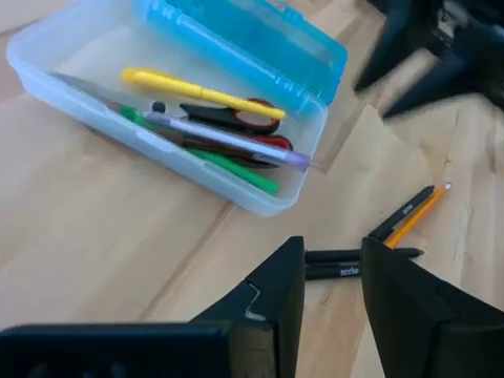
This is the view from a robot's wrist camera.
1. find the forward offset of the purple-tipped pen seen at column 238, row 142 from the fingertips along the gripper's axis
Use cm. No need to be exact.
Something like 17 cm.
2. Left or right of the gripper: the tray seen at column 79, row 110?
Left, no doubt.
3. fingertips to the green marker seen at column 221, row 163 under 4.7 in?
No
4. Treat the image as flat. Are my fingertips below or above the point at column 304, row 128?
In the image, the fingertips are below the point at column 304, row 128.
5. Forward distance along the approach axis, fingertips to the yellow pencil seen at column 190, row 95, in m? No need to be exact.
Estimated 0.20 m.
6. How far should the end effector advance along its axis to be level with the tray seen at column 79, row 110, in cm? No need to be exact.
I'd say 14 cm.
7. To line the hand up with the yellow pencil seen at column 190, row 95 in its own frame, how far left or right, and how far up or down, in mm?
It's 104 mm to the left and 35 mm up in the gripper's frame.
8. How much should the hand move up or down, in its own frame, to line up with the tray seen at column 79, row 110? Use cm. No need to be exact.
In the gripper's own frame, the vertical correction needed to align with the tray seen at column 79, row 110 is 3 cm up.
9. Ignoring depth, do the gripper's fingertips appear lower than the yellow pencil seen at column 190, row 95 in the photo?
Yes.
